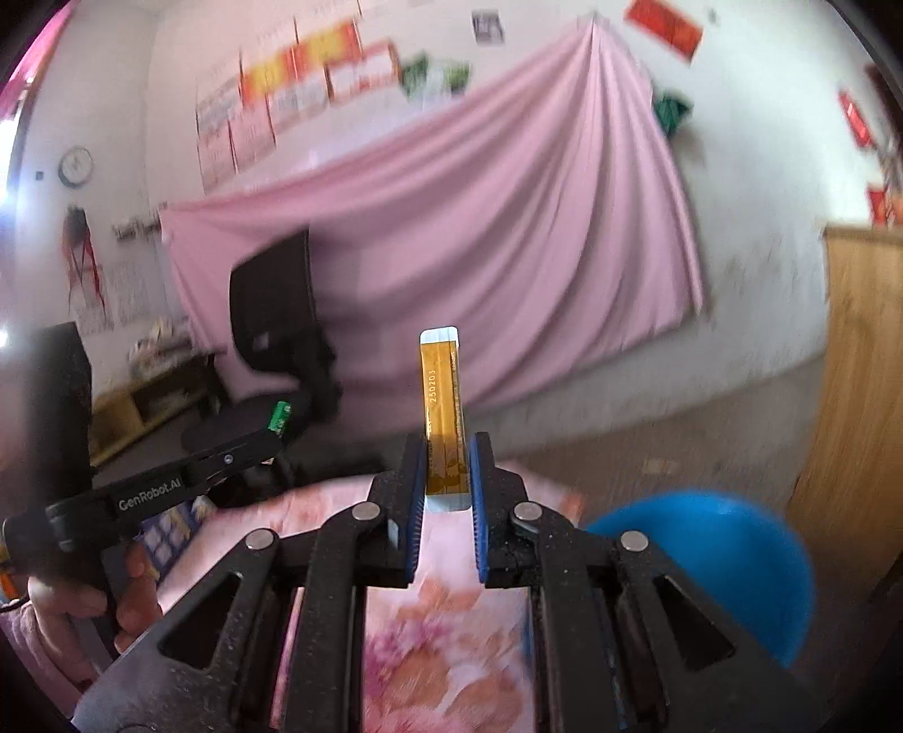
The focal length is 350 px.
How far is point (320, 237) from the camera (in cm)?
103.6
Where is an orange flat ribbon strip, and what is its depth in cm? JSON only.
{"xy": [442, 406], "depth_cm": 12.8}
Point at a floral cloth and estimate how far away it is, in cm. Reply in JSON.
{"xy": [429, 632], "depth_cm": 19.6}
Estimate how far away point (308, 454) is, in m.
1.351
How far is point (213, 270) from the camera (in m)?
1.077
